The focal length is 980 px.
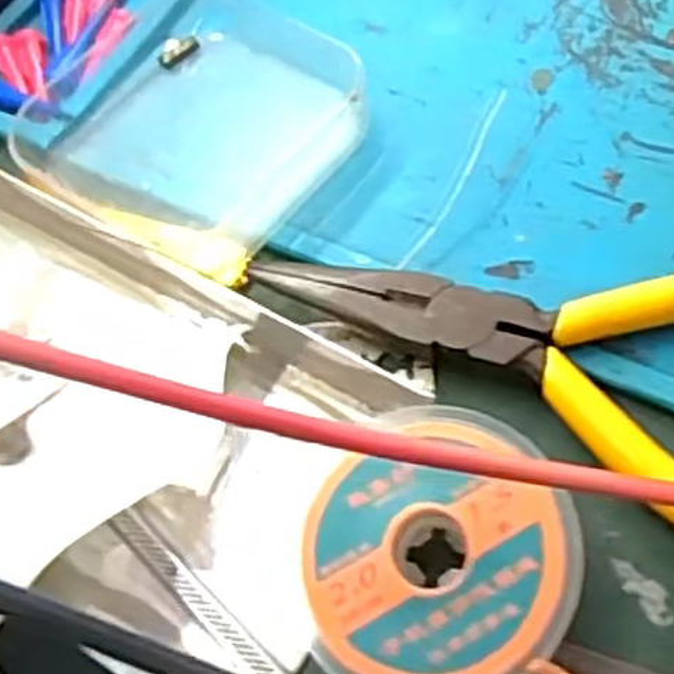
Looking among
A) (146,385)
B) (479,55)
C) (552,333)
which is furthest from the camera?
(479,55)

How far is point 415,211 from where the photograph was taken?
20.2 cm

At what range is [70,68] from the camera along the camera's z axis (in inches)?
9.18

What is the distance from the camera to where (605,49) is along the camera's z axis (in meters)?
0.214

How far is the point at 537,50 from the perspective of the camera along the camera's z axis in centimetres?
21.8

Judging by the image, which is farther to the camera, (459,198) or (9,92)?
(9,92)

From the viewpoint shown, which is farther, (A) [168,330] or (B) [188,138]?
(B) [188,138]

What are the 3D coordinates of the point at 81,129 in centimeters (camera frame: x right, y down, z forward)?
(-5.8, -4.7, 22.6)

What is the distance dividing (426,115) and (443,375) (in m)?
0.063

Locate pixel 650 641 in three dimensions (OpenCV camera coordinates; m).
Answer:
(0.050, 0.048, 0.156)

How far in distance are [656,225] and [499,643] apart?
8.7 cm

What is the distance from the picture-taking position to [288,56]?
227 millimetres

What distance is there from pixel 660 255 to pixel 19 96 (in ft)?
0.490

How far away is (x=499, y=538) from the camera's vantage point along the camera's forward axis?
0.157 meters

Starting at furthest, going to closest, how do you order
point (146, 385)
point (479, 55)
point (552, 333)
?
point (479, 55)
point (552, 333)
point (146, 385)

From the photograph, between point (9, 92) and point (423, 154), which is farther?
point (9, 92)

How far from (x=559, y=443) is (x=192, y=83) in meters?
0.122

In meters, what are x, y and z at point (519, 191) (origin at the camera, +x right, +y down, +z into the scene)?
(0.038, -0.030, 0.200)

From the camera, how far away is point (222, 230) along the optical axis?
8.15 inches

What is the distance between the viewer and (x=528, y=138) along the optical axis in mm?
207

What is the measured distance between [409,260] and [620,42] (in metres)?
0.074

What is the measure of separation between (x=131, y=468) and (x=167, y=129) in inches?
3.19

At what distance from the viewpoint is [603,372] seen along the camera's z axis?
176 millimetres
